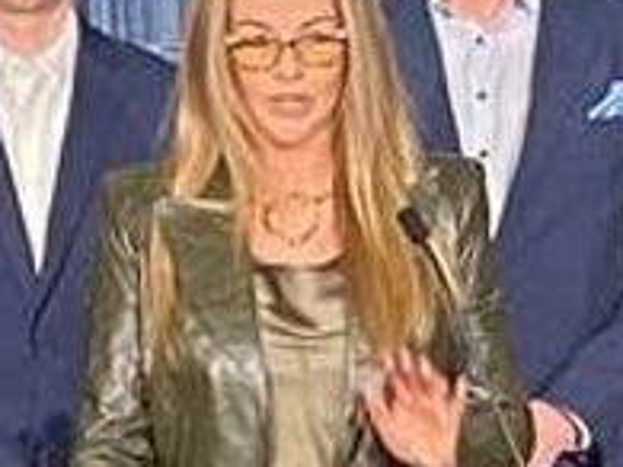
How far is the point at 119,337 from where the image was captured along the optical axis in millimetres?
3331

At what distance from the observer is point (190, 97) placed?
10.9 ft

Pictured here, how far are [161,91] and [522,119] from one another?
500 mm

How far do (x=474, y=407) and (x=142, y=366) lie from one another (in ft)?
1.20

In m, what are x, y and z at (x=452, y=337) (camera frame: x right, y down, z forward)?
(0.15, 0.11, 3.29)

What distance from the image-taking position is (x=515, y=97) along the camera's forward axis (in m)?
4.25

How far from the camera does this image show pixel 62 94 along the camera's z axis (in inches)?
167

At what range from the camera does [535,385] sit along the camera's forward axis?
4147 mm

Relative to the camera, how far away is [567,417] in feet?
12.8

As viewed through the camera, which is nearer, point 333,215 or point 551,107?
point 333,215

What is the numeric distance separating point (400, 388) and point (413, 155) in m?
0.40

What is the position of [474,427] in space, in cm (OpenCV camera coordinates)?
(17, 20, 319)

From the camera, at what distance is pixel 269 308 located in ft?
10.8

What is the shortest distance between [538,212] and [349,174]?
0.93 metres

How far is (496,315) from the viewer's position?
3362 mm

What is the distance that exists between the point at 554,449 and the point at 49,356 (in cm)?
74

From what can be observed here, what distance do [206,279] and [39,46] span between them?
1.03 metres

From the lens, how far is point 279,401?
3294 millimetres

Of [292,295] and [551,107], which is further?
[551,107]

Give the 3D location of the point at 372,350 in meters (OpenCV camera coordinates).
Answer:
(0.06, 0.12, 3.27)

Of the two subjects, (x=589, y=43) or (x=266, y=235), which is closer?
(x=266, y=235)
